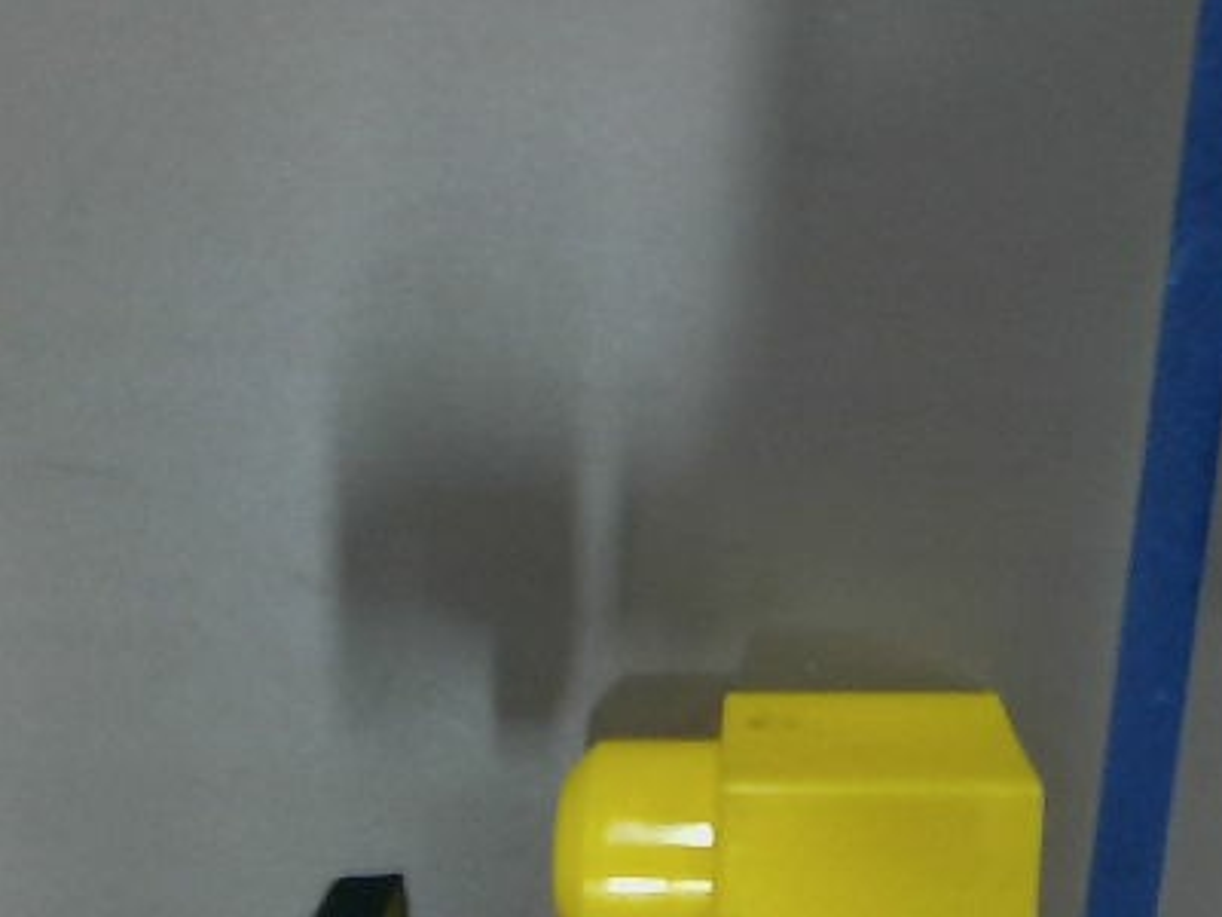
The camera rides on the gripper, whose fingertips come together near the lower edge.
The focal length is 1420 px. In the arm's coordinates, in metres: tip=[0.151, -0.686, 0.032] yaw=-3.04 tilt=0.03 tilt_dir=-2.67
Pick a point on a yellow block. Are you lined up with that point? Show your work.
Yellow block: at (841, 854)
Spot straight below the gripper: (844, 876)
Offset right in the picture ≈ -0.001 m
Offset up in the picture ≈ 0.002 m
Picture right, in the arm's axes = (cos(yaw), sin(yaw)) = (cos(-3.04), sin(-3.04)) = (-0.995, -0.101)
Picture up, in the arm's axes = (-sin(yaw), cos(yaw)) = (0.101, -0.995)
Move = offset right × picture right + offset up × picture up = -0.001 × (-0.995, -0.101) + 0.002 × (0.101, -0.995) = (0.001, -0.002) m
New position = tip + move = (0.151, -0.686) + (0.001, -0.002) = (0.152, -0.688) m
Length of the move = √(0.001² + (-0.002)²) = 0.002 m
Lined up (within 0.02 m)? 0.002 < 0.02, so yes
